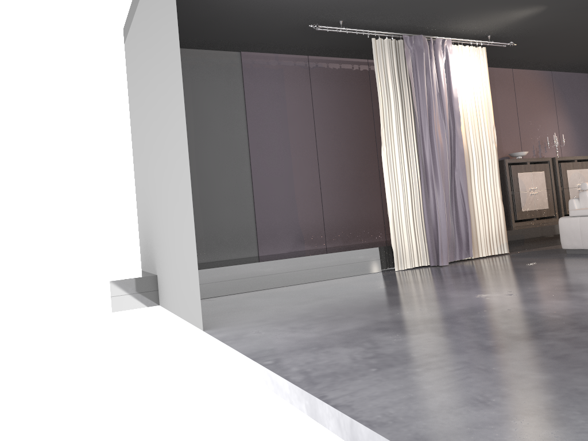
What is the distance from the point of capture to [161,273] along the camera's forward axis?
15.8 feet

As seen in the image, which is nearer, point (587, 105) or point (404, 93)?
point (404, 93)

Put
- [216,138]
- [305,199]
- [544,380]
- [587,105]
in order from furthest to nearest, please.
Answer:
[587,105] > [305,199] > [216,138] > [544,380]

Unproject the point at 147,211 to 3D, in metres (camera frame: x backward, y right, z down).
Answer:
(-5.34, -1.54, 0.17)

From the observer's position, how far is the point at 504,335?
2.68 meters

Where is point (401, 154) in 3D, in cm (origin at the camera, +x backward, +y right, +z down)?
(-624, 132, -50)

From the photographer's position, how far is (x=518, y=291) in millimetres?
3926

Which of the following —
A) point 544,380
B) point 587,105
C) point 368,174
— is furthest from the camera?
point 587,105

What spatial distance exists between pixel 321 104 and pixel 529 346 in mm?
5196

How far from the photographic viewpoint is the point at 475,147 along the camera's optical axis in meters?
6.79

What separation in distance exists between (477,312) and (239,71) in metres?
4.57

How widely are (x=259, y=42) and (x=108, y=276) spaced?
336 cm

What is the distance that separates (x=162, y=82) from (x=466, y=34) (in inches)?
177

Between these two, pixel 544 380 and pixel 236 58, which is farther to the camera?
pixel 236 58

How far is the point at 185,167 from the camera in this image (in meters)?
3.72

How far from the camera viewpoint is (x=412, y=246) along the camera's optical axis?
243 inches

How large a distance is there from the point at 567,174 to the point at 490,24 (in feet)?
11.3

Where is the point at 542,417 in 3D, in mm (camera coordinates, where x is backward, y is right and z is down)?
(-1631, 798, 711)

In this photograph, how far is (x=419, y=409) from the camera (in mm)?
1786

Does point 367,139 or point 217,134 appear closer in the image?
point 217,134

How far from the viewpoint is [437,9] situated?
5913 millimetres

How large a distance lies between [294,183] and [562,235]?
3403 mm

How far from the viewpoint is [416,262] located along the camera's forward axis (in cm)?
619
